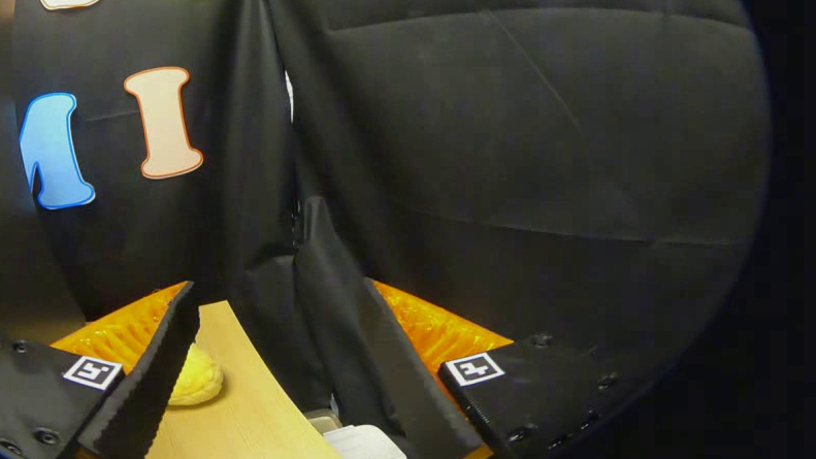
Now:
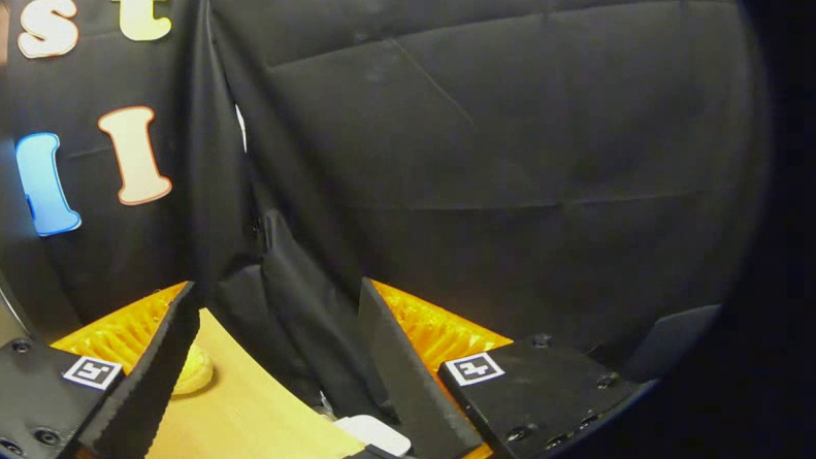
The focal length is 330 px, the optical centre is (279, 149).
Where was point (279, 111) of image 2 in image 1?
[336, 82]
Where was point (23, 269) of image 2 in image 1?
[14, 256]
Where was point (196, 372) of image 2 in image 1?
[204, 386]
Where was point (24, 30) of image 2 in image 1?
out of view
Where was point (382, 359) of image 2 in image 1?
on the gripper
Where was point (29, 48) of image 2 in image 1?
[50, 0]
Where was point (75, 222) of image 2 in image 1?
[88, 195]
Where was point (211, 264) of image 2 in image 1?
[240, 251]
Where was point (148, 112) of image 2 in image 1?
[182, 74]
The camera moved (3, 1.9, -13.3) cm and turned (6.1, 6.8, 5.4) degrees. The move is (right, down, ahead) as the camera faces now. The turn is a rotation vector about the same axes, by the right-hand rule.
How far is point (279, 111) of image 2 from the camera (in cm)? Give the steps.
Same point in image 1: (336, 82)
Lens distortion: too large to triangulate
Depth by eye ≈ 86.1 cm
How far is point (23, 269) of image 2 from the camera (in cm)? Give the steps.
Same point in image 1: (14, 256)
Lens distortion: too large to triangulate
Depth by eye ≈ 42.9 cm
